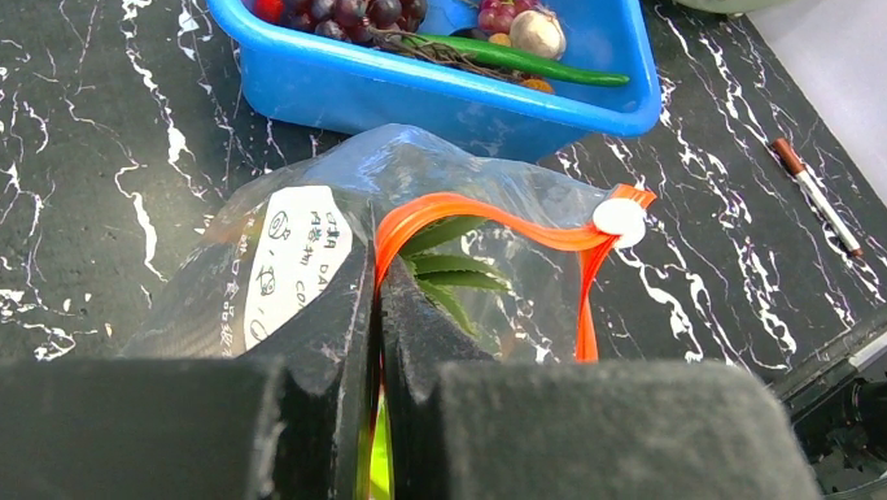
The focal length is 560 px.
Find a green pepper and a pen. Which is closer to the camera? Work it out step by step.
Green pepper: pixel (484, 52), depth ≈ 40.9 cm
Pen: pixel (781, 146), depth ≈ 61.2 cm
Depths: 40.9 < 61.2
Closer: green pepper
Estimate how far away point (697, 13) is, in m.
0.676
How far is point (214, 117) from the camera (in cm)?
41.4
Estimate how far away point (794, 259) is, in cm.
55.3
